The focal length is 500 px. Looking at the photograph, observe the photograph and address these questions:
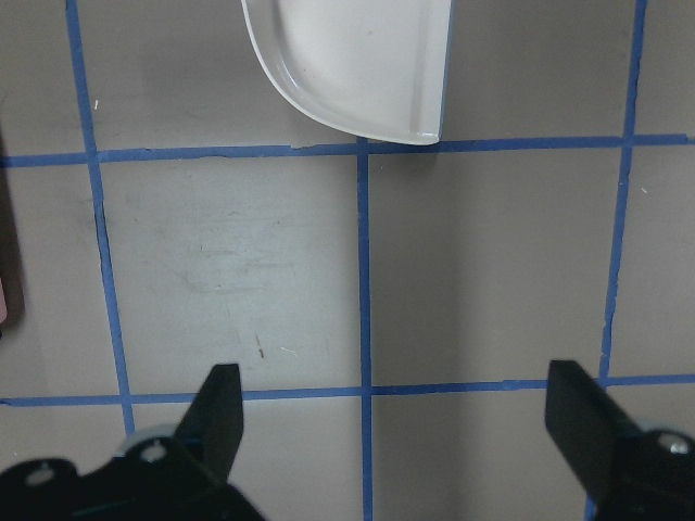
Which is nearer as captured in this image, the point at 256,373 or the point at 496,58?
the point at 496,58

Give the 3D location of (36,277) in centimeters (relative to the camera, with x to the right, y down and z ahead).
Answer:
(-29.1, 1.7, 46.2)

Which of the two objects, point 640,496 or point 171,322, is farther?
point 171,322

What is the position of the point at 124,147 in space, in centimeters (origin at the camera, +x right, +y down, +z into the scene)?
(-20.4, -10.0, 44.9)

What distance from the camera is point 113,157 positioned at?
0.450m

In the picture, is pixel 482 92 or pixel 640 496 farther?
pixel 482 92

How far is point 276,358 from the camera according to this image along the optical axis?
47.7 cm

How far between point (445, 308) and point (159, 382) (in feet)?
0.922

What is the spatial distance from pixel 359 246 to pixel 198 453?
36.8 centimetres

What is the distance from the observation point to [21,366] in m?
0.472

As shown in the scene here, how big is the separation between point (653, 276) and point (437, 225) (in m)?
0.214

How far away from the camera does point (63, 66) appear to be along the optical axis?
1.438 feet

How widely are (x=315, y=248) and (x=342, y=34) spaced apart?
0.185 m

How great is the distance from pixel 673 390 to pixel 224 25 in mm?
545

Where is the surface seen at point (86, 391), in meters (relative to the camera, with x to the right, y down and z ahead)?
(-0.253, 0.126, 0.477)

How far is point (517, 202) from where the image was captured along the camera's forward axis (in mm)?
464

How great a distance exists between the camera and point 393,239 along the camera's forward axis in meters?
0.465

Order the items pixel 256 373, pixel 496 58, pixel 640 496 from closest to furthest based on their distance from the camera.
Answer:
pixel 640 496 → pixel 496 58 → pixel 256 373

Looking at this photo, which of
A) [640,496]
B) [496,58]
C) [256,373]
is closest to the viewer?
[640,496]

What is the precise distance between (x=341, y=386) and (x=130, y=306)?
212mm

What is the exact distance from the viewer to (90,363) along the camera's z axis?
0.474m

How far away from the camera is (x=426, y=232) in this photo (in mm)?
465

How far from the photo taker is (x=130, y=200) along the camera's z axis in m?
0.455
